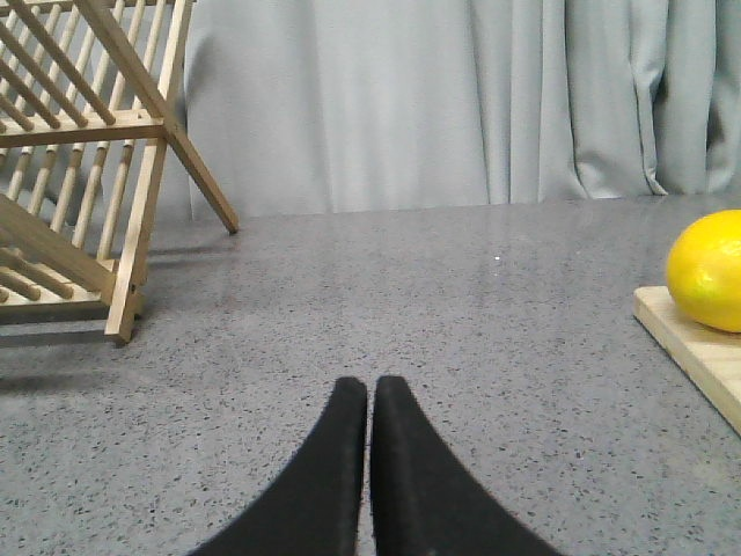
Input: Ignoring left-right and up-down, how far ahead of the fingers along the tool axis is the lemon at (709, 270)? Report lengths in inches.
Output: 6.8
Input: Distance of the wooden drying rack at (95, 137) from the gripper fingertips? Report lengths in inches.
Output: 17.2
Input: right shift needed to reach the lemon at (709, 270)? (Y/N)
Output: Y
